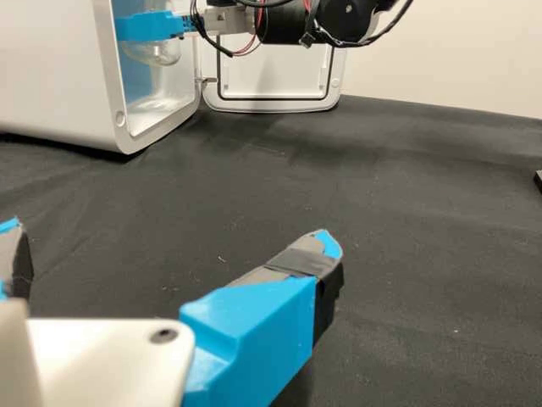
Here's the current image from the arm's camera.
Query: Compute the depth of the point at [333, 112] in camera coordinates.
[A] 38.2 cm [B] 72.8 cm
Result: B
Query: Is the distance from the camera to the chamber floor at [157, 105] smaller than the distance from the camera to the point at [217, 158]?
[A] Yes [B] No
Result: B
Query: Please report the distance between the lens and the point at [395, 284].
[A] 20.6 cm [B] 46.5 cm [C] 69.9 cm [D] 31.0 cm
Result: D
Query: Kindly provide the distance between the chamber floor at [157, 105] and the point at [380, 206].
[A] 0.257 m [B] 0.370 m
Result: B
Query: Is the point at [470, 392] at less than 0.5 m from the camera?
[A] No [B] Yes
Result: B
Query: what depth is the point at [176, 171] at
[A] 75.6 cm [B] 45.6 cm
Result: B
